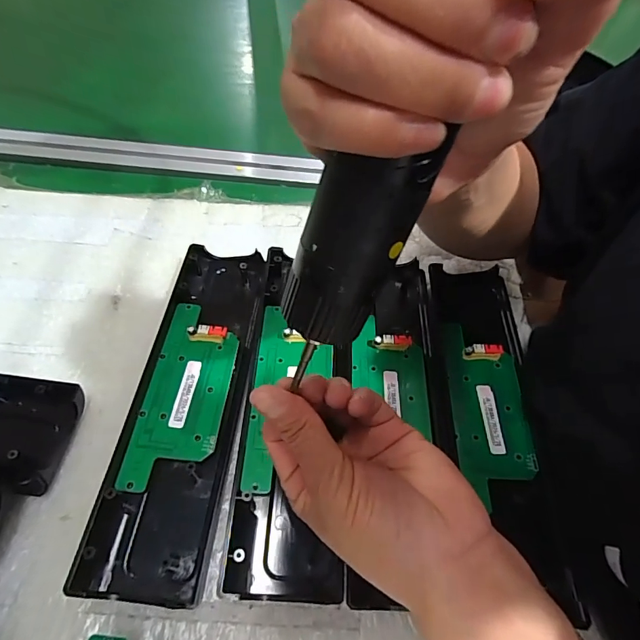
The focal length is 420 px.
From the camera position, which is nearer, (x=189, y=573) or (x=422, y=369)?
(x=189, y=573)

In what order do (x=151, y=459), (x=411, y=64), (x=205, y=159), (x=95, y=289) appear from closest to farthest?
(x=411, y=64) → (x=151, y=459) → (x=95, y=289) → (x=205, y=159)

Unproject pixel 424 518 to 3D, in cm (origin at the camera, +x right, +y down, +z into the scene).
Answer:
(4.3, 8.2, 17.4)

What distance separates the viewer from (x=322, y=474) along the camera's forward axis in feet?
0.585

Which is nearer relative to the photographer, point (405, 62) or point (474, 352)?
point (405, 62)

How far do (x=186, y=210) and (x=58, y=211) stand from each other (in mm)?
117

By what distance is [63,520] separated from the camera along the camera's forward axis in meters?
0.253

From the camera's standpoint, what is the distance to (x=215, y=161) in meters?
0.455

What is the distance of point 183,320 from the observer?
1.061 feet

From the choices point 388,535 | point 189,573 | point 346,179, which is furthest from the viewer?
point 189,573

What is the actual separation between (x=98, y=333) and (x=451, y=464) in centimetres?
27.0

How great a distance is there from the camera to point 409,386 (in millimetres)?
302

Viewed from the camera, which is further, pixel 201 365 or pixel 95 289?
pixel 95 289

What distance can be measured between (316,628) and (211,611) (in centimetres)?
5.9

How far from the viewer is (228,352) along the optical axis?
309 millimetres

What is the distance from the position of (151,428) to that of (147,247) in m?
0.173

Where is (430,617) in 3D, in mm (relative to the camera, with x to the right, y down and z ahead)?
(43, 117, 165)

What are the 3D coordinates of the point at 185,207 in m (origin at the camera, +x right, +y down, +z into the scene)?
(-0.130, -0.108, 0.407)

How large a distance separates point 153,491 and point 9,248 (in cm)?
25.7

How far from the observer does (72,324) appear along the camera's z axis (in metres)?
0.328

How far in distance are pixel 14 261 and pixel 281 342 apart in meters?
0.242

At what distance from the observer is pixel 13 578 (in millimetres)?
237

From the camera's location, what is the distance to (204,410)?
11.24 inches
